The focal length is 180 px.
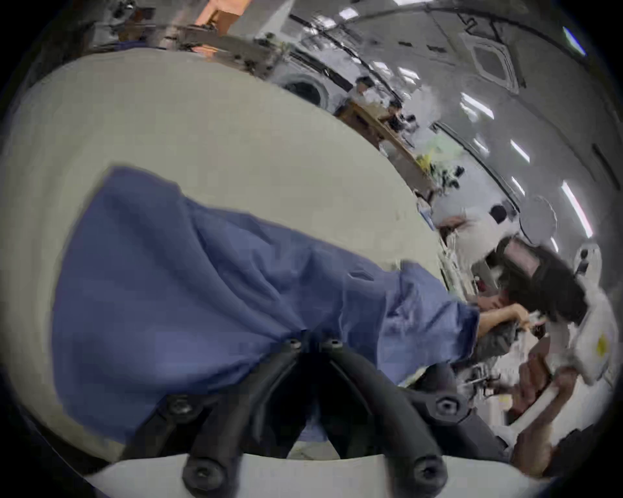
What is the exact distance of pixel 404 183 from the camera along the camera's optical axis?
97.9cm

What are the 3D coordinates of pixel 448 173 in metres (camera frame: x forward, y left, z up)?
(3.014, -2.894, 1.607)

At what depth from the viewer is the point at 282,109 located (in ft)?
1.195

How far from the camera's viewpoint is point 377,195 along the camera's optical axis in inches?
16.42

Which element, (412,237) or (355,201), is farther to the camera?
(412,237)

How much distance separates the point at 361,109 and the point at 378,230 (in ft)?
4.927

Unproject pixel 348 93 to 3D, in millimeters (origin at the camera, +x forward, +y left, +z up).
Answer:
(1102, -289, 1235)

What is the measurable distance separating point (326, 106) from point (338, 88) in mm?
181

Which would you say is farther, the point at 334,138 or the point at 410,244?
the point at 334,138

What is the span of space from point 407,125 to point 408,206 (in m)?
4.145

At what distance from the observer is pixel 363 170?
1.544 ft

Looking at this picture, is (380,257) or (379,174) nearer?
(380,257)

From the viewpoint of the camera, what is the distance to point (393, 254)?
11.62 inches

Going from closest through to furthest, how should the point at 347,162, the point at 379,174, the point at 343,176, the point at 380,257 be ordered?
the point at 380,257 < the point at 343,176 < the point at 347,162 < the point at 379,174

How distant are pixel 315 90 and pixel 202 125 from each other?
4.608 ft

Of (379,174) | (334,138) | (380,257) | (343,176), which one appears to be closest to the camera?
(380,257)

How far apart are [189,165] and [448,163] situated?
533.8 cm

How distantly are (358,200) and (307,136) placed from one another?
178 mm

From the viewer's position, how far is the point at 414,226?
1.704 feet

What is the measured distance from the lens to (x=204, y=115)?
0.569 feet

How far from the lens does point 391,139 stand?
1.512 m

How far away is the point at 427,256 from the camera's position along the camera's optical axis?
441 millimetres

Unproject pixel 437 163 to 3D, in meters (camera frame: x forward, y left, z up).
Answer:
(3.747, -3.254, 2.226)
